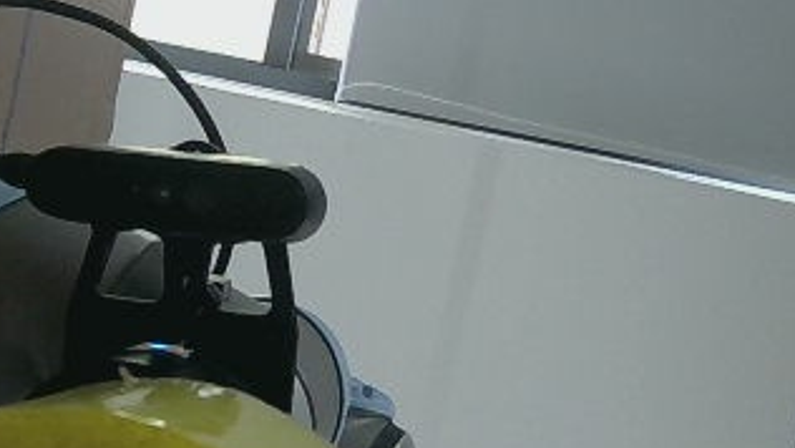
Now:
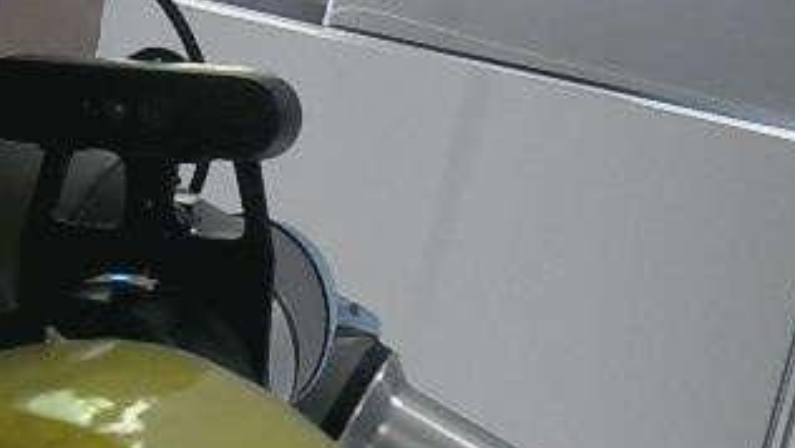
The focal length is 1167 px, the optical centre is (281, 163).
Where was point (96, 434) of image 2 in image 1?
moved
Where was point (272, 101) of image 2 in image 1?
moved
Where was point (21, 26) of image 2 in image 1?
[36, 120]
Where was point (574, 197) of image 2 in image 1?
[588, 267]
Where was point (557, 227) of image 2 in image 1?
[571, 298]
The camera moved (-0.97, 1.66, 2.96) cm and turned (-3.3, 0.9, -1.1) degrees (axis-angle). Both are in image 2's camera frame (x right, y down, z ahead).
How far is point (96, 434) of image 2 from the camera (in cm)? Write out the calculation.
Same point in image 1: it moved, so can't triangulate
Depth ≈ 13.5 cm
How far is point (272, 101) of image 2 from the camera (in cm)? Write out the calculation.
Same point in image 1: it moved, so can't triangulate
Depth ≈ 30.2 cm
